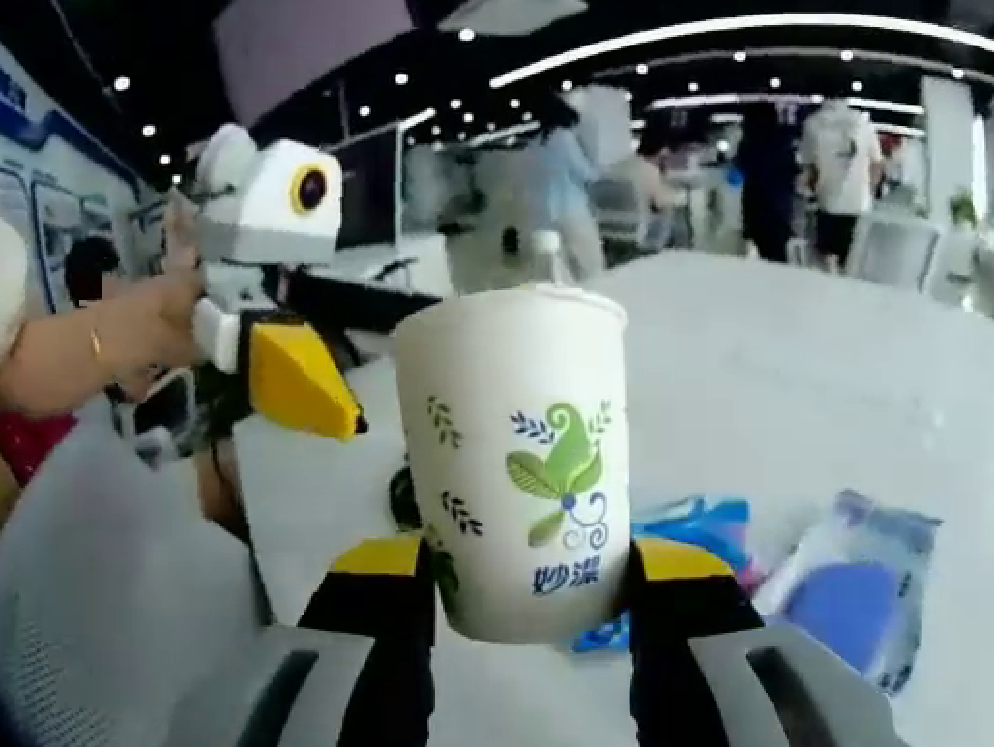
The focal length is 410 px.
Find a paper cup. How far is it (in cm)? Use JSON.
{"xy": [509, 376], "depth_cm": 8.5}
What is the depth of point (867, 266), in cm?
112.9
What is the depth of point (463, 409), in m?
0.085
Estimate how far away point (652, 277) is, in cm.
89.0
